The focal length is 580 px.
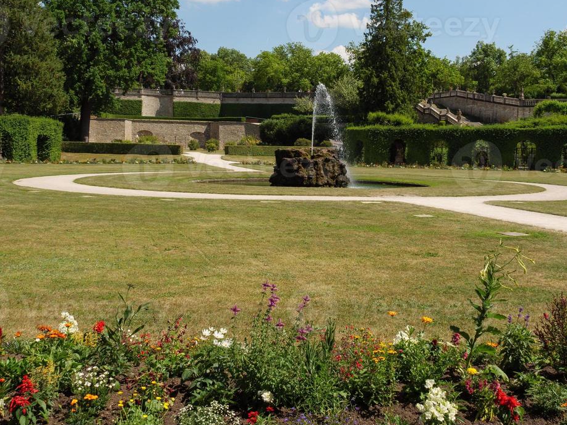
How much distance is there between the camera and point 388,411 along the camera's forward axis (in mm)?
3894

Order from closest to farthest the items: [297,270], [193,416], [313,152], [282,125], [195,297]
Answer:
1. [193,416]
2. [195,297]
3. [297,270]
4. [313,152]
5. [282,125]

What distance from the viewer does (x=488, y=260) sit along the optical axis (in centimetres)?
449

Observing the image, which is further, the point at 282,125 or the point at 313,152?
the point at 282,125

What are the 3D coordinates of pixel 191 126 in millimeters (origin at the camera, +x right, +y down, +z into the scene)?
(-9741, -9167, 61352)

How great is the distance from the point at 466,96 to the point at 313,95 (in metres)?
19.1

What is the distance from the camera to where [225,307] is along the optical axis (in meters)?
5.99

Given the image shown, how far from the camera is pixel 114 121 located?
56.8 meters

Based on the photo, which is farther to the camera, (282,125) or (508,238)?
(282,125)

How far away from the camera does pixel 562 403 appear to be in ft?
12.6

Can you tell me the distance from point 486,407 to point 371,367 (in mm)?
793

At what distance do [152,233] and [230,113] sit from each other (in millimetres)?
67095

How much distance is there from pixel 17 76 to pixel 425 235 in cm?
3415

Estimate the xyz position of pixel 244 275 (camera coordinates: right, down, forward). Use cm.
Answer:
(-48, 79, 729)

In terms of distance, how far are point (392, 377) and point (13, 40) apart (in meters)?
39.1

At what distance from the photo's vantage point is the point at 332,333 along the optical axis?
4.27 metres

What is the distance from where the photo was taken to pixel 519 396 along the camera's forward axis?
4.10m

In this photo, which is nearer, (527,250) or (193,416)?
(193,416)

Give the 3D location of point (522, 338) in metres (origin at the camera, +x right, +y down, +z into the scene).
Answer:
(1.83, 0.96, 4.41)

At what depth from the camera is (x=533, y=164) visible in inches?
1440

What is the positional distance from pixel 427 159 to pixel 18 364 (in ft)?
121

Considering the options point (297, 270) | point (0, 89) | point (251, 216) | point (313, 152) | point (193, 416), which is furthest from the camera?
point (0, 89)

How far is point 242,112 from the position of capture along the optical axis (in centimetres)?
7559
